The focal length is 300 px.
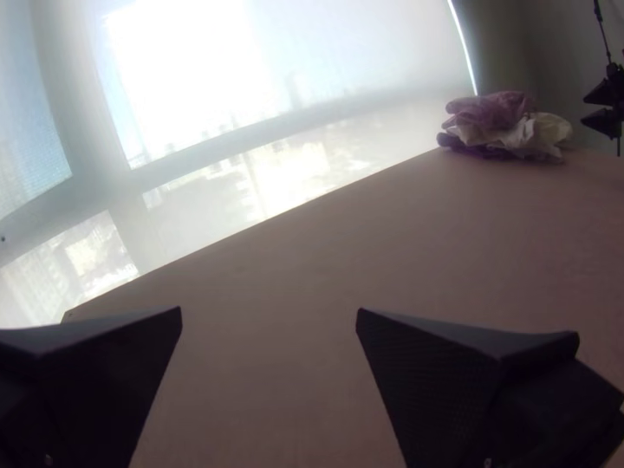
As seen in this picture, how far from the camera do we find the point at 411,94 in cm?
87.3

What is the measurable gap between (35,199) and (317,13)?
0.85m

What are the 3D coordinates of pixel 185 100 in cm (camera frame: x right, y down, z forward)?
(-27.2, -30.1, 57.3)

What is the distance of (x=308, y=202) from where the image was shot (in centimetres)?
53.3

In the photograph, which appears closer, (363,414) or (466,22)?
(363,414)

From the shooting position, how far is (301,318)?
0.884 ft

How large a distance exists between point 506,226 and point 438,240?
0.319ft

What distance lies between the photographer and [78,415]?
0.04 metres

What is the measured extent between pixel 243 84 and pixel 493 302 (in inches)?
25.82

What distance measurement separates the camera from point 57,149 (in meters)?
0.45

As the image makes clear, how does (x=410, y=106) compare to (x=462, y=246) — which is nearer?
(x=462, y=246)

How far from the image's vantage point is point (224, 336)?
26.5cm

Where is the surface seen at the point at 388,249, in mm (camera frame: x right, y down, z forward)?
(90, 17, 341)

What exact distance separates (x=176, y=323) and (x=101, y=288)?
66.2cm

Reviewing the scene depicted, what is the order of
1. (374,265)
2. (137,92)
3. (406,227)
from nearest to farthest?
(374,265)
(406,227)
(137,92)

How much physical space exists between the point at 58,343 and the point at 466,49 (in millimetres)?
1404

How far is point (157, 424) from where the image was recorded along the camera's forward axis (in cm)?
17.7

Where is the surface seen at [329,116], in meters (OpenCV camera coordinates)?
(0.054, -0.311, 0.755)

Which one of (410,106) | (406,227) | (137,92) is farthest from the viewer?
(410,106)

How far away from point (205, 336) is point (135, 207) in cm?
45.0

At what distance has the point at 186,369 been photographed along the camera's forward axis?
23.1 cm

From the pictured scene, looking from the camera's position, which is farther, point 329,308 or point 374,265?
point 374,265

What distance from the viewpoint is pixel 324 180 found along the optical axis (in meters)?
0.79
